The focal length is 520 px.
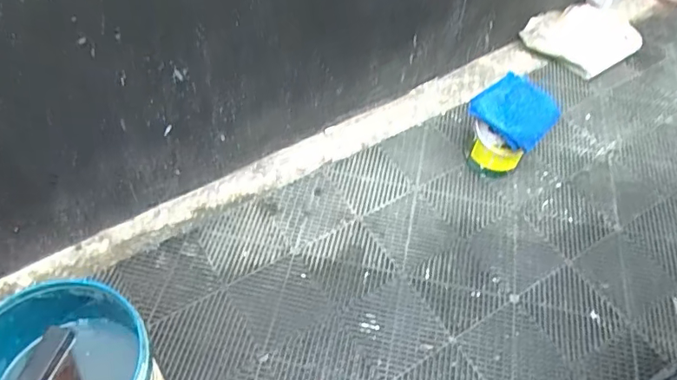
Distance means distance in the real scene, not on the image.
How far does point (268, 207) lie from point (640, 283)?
100.7 cm

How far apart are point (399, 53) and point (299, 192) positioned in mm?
540

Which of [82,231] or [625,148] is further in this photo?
[625,148]

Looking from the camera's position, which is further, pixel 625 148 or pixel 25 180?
pixel 625 148

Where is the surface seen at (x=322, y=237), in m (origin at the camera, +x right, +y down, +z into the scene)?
(-0.043, 0.126, 1.378)

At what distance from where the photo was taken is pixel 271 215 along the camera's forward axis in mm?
1408

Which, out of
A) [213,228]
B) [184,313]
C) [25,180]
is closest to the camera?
[25,180]

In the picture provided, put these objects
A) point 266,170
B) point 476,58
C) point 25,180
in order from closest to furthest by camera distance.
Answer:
point 25,180
point 266,170
point 476,58

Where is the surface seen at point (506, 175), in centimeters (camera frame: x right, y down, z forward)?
(50.4, -4.3, 155.1)

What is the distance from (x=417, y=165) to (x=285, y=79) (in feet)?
1.53

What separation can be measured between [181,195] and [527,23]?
1.37 m

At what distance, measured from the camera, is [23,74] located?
3.508ft

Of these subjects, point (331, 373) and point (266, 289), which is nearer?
point (331, 373)

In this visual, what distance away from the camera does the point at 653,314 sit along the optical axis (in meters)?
1.30

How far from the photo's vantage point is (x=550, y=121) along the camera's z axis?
1386mm

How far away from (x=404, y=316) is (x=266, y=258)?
0.38 m

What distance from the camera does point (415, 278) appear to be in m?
1.32

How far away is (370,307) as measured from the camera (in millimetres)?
1270

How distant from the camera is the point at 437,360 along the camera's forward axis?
119.5 cm

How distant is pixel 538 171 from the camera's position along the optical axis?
1576mm

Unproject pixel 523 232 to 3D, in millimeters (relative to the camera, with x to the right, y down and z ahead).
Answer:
(513, 119, 1431)

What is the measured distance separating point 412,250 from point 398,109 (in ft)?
1.82

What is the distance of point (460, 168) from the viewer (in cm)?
154.7
